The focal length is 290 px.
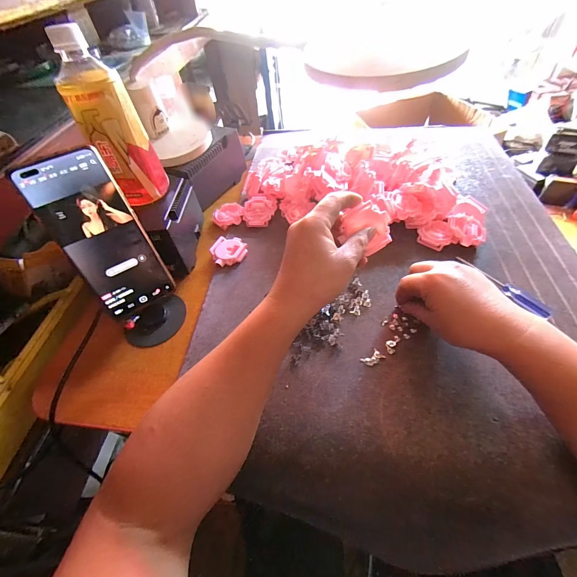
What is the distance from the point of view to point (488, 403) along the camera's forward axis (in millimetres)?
280

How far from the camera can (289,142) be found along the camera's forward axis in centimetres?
67.2

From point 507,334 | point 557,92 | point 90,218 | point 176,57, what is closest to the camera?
point 507,334

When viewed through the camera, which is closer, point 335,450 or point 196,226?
point 335,450

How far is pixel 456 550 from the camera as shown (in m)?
0.250

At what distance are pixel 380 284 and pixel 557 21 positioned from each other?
251.7cm

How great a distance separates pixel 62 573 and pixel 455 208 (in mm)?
558

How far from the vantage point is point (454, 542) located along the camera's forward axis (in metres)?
0.249

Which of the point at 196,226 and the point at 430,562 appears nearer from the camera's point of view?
the point at 430,562

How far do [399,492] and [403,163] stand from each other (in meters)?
0.436

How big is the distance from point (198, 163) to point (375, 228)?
0.339m

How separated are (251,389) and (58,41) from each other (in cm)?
39.7

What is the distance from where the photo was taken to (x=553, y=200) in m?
1.374

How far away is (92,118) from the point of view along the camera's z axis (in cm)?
31.5

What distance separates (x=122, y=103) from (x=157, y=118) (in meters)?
0.162

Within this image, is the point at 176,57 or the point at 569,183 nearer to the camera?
the point at 176,57

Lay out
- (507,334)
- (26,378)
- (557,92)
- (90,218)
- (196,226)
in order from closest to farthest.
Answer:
(507,334)
(90,218)
(26,378)
(196,226)
(557,92)

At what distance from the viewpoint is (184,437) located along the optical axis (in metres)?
0.223

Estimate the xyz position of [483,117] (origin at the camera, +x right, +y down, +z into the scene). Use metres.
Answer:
(0.712, -0.622, 1.040)

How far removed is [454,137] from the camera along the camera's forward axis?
59.2cm

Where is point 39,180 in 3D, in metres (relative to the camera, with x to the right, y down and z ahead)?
(-0.227, -0.098, 0.260)

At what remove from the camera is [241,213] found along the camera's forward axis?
48.6 cm

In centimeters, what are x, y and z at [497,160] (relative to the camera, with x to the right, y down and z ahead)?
(39.8, -24.4, 54.2)
